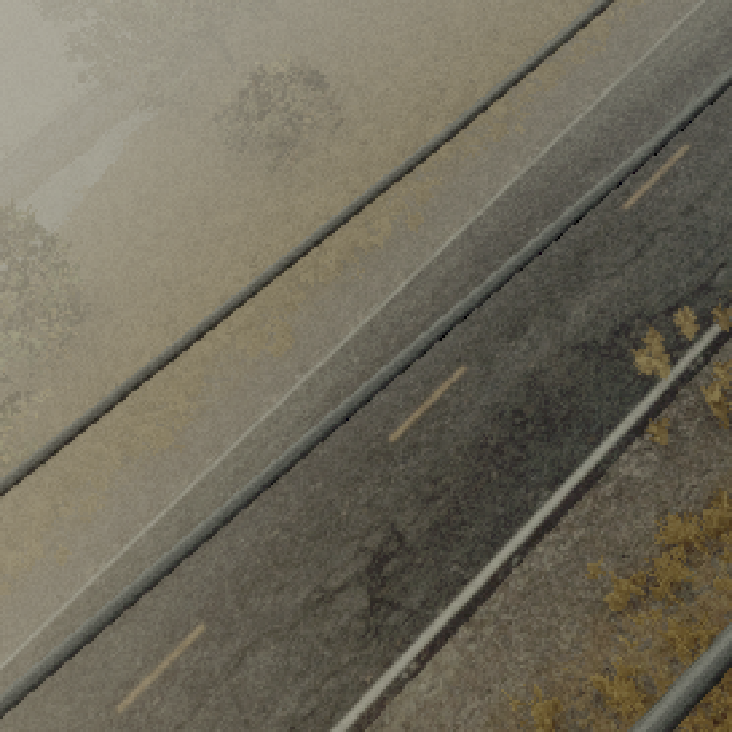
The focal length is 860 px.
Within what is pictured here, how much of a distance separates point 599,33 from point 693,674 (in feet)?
82.5

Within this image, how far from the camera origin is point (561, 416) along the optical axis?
17.0m

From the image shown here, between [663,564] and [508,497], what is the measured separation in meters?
3.10

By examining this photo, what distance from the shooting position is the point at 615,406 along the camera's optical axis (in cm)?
1664

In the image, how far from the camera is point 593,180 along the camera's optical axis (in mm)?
20733

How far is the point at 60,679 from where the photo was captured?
18649 millimetres

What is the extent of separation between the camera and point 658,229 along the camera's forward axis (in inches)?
739

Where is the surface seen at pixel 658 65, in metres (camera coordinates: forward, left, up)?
(22.54, -7.63, 8.03)

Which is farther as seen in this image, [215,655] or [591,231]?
[591,231]

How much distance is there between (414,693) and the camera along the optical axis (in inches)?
598

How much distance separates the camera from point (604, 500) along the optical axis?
15791 millimetres

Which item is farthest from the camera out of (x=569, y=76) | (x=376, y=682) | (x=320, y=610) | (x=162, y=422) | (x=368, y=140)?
(x=368, y=140)

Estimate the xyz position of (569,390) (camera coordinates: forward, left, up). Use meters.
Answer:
(17.27, -3.80, -0.29)

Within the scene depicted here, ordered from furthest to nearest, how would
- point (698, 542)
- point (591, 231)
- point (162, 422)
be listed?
1. point (162, 422)
2. point (591, 231)
3. point (698, 542)

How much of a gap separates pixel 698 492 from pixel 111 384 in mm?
16898

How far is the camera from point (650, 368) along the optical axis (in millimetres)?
16494

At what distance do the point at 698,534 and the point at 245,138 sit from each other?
20.7 m

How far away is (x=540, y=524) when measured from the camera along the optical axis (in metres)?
15.9

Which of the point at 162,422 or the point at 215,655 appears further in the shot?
the point at 162,422

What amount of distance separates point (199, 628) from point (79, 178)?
2825cm

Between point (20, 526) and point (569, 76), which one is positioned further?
point (569, 76)
